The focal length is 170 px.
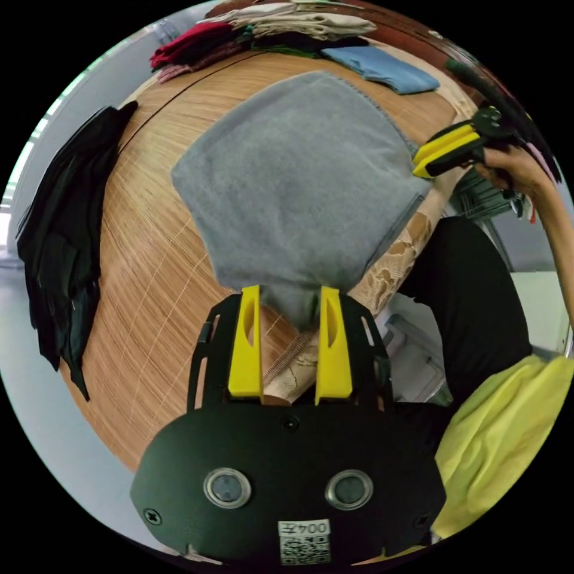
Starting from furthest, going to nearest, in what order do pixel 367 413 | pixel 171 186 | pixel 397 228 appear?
1. pixel 171 186
2. pixel 397 228
3. pixel 367 413

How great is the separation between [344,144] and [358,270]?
19.1 cm

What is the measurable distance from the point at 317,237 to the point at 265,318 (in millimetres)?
117

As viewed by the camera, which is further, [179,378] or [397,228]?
[179,378]

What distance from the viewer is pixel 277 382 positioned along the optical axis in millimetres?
221

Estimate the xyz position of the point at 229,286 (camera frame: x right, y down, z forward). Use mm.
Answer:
(-77, -9, 208)

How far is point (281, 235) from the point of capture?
0.190 meters

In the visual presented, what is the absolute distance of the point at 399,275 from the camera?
21.8 cm

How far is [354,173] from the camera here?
0.181m

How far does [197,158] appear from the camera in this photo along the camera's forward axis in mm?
194

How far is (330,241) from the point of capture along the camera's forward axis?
0.604 feet

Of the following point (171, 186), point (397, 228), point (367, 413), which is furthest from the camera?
point (171, 186)

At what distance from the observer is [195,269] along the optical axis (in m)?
0.225

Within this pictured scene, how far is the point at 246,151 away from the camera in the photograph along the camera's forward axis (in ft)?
0.619

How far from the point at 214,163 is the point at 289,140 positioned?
11.6 cm

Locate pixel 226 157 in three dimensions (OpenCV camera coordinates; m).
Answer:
(-0.093, -0.198, 0.191)

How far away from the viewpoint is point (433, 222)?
0.207m

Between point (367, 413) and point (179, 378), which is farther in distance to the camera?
point (179, 378)

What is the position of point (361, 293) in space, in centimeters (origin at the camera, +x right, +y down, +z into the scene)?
(9.3, 0.0, 20.9)

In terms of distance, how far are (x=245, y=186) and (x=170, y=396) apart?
1.231 feet

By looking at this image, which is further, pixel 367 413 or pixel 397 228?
pixel 397 228

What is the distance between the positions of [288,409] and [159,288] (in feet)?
0.940

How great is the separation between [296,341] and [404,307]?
0.775 metres
